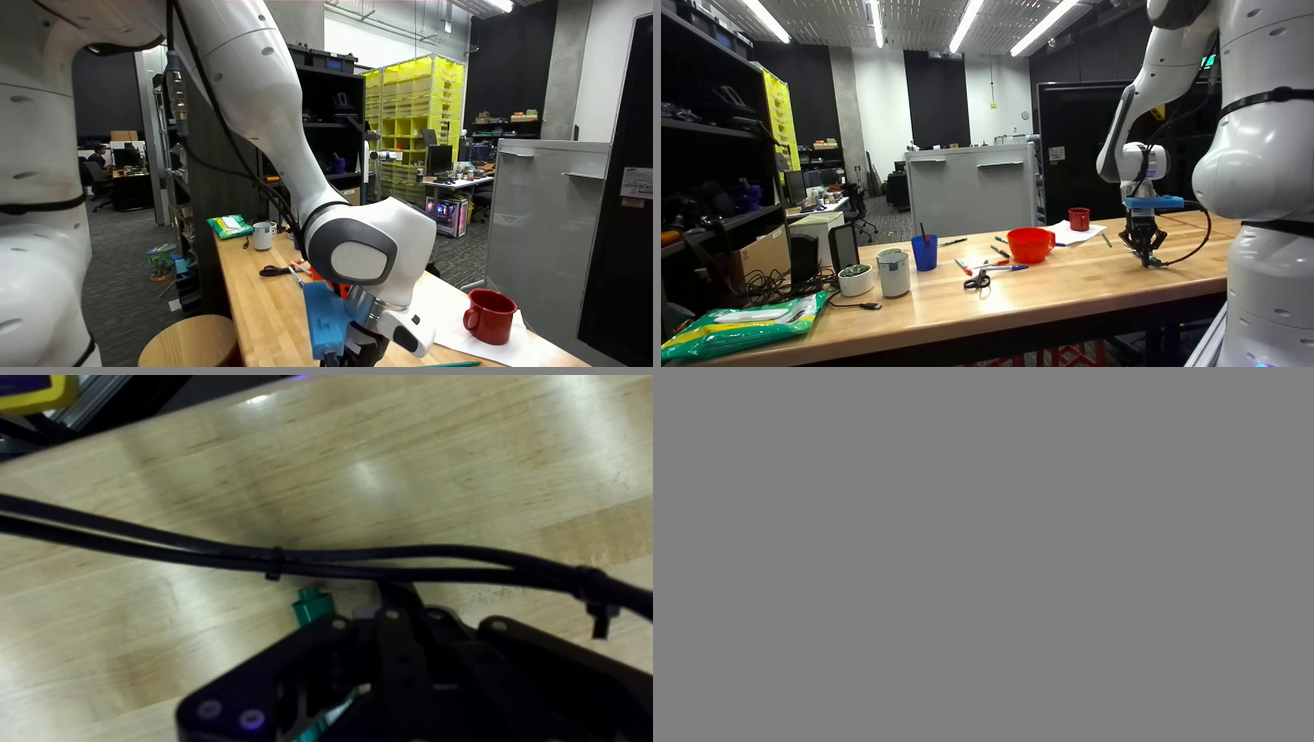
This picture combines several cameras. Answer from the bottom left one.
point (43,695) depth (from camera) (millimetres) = 171
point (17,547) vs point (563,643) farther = point (17,547)
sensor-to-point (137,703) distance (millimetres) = 172
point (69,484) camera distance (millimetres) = 169
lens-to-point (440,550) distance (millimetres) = 158
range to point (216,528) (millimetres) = 170
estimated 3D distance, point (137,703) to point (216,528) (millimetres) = 88
